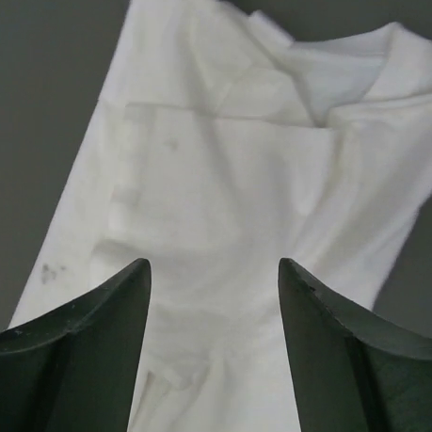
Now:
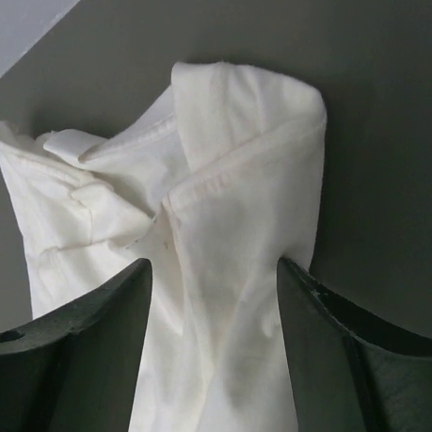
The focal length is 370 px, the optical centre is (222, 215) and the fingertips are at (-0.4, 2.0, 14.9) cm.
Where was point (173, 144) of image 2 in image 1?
[370, 74]
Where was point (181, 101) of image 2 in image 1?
[395, 49]
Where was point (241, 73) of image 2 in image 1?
out of view
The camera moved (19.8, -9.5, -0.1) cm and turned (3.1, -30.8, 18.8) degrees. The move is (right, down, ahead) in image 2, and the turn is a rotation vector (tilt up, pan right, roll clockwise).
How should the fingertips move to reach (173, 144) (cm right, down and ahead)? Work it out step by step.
Same point in image 1: (370, 74)
Lens distortion: small
Corrected for the turn = (370, 74) rotated by (-3.1, 30.8, -18.8) degrees = (597, -57)
Parallax in x = 597 - 173 = 424 px
Pixels from centre = 597 - 222 = 375 px
Depth = (focal length × move right - pixels from centre × move ahead) / parallax = (370 × 19.8 - 375 × (-0.1)) / 424 = (7326 - (-37.5)) / 424 = 7363.5 / 424 = 17.4 cm
Right of the camera = (x - centre x) × depth / focal length = (173 - 222) × 17.4 / 370 = -2.3 cm
Down from the camera = (y - centre y) × depth / focal length = (144 - 215) × 17.4 / 370 = -3.3 cm
From the fingertips = (right, down, depth) - fingertips = (-2.3, -3.3, 17.4) - (-0.4, 2.0, 14.9) = (-1.9, -5.3, 2.5) cm
Is that point where the fingertips would close? no
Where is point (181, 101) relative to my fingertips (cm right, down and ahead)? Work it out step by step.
Same point in image 1: (395, 49)
Lens distortion: small
Corrected for the turn = (395, 49) rotated by (-3.1, 30.8, -18.8) degrees = (629, -112)
Parallax in x = 629 - 181 = 448 px
Pixels from centre = 629 - 222 = 407 px
Depth = (focal length × move right - pixels from centre × move ahead) / parallax = (370 × 19.8 - 407 × (-0.1)) / 448 = (7326 - (-40.7)) / 448 = 7366.7 / 448 = 16.4 cm
Right of the camera = (x - centre x) × depth / focal length = (181 - 222) × 16.4 / 370 = -1.8 cm
Down from the camera = (y - centre y) × depth / focal length = (101 - 215) × 16.4 / 370 = -5.1 cm
From the fingertips = (right, down, depth) - fingertips = (-1.8, -5.1, 16.4) - (-0.4, 2.0, 14.9) = (-1.4, -7.1, 1.5) cm
Is that point where the fingertips would close? no
